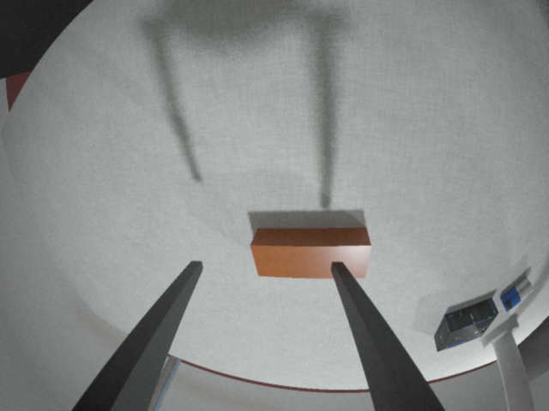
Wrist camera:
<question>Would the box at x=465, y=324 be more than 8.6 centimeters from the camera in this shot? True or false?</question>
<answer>true</answer>
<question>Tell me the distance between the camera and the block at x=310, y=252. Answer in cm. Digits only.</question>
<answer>14.1</answer>
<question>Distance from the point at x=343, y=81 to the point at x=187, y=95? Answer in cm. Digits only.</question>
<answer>9.9</answer>
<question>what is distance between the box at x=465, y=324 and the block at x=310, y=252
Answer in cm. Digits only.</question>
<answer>23.6</answer>
